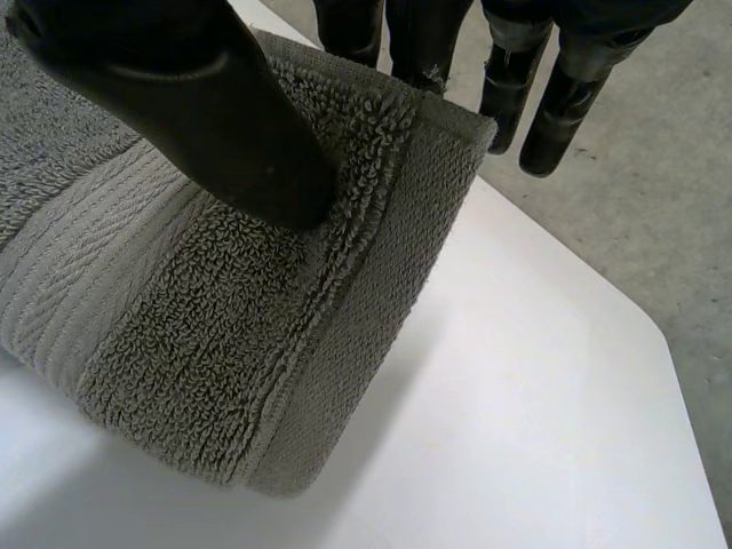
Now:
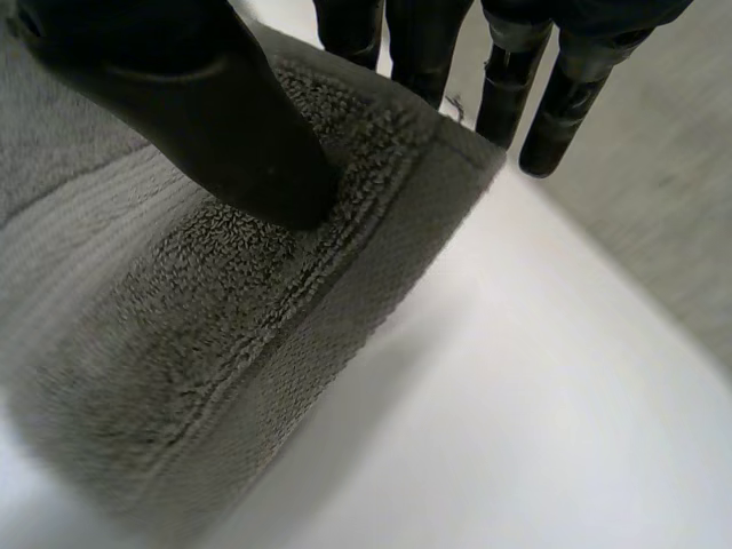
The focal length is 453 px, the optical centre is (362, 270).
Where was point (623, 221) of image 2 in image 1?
[558, 180]
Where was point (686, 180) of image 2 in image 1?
[605, 138]
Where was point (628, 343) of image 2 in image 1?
[577, 284]
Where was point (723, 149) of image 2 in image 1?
[630, 108]
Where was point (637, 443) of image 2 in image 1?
[597, 360]
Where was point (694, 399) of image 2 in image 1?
[636, 325]
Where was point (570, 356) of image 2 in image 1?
[532, 297]
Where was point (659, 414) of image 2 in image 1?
[611, 338]
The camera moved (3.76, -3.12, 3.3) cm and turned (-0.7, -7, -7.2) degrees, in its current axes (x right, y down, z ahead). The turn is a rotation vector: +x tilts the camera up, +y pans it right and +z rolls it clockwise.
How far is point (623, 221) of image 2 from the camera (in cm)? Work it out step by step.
In image 1: (558, 180)
Lens distortion: small
Without the rotation = (558, 180) rotated by (0.7, 7, 7.2) degrees = (639, 199)
Parallax in y = 199 - 221 = -22 px
Pixels from centre = 199 - 270 = -71 px
Depth = (focal length × move down - pixels from centre × move ahead) / parallax = (453 × (-3.12) - (-71) × 3.3) / (-22) = (-1413.36 - (-234.3)) / (-22) = -1179.06 / (-22) = 53.6 cm
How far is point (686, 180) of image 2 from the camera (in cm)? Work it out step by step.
In image 1: (605, 138)
Lens distortion: small
Without the rotation = (605, 138) rotated by (0.7, 7, 7.2) degrees = (699, 159)
Parallax in y = 159 - 180 = -21 px
Pixels from centre = 159 - 270 = -111 px
Depth = (focal length × move down - pixels from centre × move ahead) / parallax = (453 × (-3.12) - (-111) × 3.3) / (-21) = (-1413.36 - (-366.3)) / (-21) = -1047.06 / (-21) = 49.9 cm
